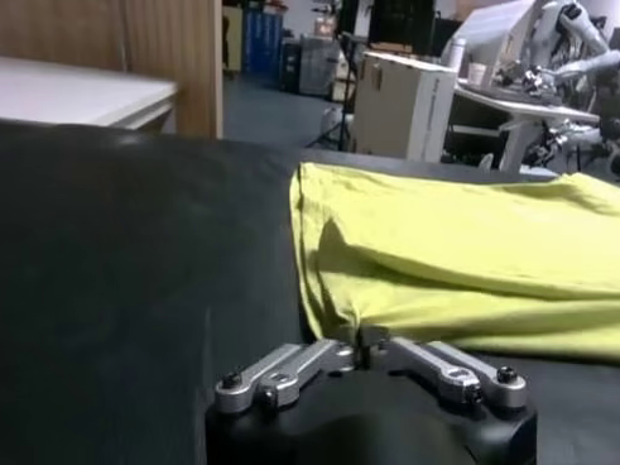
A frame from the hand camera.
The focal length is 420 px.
- What depth would a depth sensor at the camera report for the surface at (258, 154)?
- Its depth is about 21.3 inches.
- What's the extra depth of the surface at (104, 154) beyond the surface at (140, 326)?
- The surface at (104, 154) sits 9.8 inches further back.
- Please tell me whether the surface at (73, 312) or the surface at (282, 223) is farther from the camera.
- I think the surface at (282, 223).
- Camera distance of the surface at (475, 281)?
- It's about 11.0 inches away.
